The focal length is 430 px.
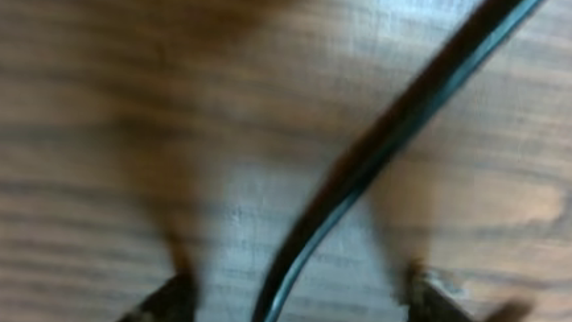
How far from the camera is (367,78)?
7.2 cm

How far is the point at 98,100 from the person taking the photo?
0.07 m

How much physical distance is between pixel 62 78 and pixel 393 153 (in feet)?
0.19

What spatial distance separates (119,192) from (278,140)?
33 mm

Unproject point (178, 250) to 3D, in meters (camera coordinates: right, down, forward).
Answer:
(-0.023, 0.019, 0.093)

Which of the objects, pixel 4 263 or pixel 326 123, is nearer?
pixel 326 123

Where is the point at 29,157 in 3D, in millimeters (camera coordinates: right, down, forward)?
(-48, -1, 82)

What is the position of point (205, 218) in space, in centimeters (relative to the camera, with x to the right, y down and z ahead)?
(-1.6, 1.2, 8.8)

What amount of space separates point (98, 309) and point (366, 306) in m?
0.06

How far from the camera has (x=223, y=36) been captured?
0.224 ft

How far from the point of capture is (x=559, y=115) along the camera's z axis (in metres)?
0.07

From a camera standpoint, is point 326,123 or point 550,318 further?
point 550,318

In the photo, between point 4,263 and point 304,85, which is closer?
point 304,85

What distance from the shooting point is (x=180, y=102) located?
0.245 ft

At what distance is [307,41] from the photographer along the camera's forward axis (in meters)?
0.07

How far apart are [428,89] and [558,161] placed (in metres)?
0.03

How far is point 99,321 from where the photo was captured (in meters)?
0.11

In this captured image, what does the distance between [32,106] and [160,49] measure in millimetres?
26

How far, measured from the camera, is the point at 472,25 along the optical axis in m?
0.07

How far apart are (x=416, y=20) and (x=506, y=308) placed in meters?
0.07

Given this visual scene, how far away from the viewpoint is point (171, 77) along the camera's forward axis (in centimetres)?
7.2
